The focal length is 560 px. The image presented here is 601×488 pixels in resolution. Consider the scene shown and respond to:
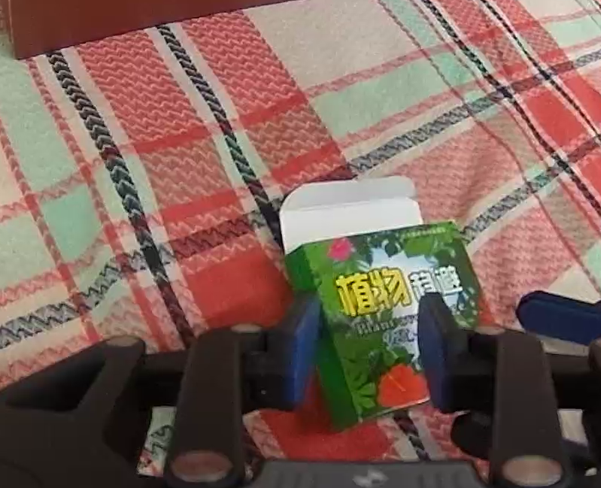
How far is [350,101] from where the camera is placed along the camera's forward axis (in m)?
0.224

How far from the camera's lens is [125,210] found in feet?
0.568

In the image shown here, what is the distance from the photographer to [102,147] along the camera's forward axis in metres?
0.179

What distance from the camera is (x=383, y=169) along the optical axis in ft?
0.697

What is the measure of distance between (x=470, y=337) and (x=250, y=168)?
4.46 inches

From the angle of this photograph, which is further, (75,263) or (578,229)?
(578,229)

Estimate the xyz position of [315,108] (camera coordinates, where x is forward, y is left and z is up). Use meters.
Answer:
(0.216, -0.005, 0.053)

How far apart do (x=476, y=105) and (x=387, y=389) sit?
15.7 centimetres

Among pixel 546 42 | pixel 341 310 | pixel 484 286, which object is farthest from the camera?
pixel 546 42

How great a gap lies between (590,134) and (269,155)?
0.179 m

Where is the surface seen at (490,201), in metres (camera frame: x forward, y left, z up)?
(0.221, -0.077, 0.017)

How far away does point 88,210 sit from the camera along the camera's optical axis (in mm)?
169

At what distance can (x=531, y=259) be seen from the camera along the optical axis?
0.214 meters

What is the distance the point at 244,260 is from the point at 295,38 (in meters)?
0.107

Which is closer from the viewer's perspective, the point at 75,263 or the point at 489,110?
the point at 75,263

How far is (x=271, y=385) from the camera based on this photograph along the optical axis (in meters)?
0.098

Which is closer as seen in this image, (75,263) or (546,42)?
(75,263)

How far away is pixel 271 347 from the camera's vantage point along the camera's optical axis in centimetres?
10.3

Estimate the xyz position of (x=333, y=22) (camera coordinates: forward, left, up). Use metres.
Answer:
(0.243, -0.014, 0.101)

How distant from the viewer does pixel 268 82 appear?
215mm

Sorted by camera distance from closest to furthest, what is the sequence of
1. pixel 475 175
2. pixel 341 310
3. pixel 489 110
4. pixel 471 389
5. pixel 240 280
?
pixel 471 389, pixel 341 310, pixel 240 280, pixel 475 175, pixel 489 110

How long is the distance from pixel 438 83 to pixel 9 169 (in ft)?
0.606

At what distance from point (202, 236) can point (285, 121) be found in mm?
59
